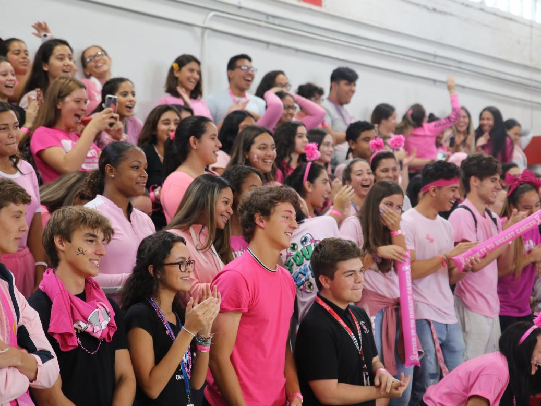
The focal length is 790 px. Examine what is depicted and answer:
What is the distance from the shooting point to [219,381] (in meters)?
3.36

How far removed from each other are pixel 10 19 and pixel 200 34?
2.13m

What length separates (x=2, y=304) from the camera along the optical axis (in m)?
2.68

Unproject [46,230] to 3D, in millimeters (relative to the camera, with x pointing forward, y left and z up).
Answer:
(3046, 865, -106)

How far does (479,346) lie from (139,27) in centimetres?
441

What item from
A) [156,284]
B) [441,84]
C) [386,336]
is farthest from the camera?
[441,84]

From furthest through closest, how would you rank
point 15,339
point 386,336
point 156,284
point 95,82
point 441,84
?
point 441,84 > point 95,82 > point 386,336 > point 156,284 > point 15,339

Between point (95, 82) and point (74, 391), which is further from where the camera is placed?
point (95, 82)

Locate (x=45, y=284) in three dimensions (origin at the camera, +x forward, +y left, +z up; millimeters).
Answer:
(2967, 848, -306)

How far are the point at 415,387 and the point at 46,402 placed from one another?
2722mm

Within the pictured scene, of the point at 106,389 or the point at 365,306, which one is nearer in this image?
the point at 106,389

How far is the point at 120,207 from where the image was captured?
12.7 feet

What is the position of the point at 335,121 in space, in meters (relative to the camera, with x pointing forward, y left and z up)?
(8.06, -0.66, 0.83)

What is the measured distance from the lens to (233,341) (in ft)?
11.2

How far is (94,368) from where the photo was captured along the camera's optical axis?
2938mm

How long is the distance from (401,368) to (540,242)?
2013 mm

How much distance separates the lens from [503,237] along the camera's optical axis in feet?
16.5

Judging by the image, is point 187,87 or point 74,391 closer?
point 74,391

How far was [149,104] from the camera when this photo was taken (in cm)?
759

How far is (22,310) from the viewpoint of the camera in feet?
9.07

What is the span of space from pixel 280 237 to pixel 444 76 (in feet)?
27.3

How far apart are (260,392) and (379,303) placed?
4.72 ft

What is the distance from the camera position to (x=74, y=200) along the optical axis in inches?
164
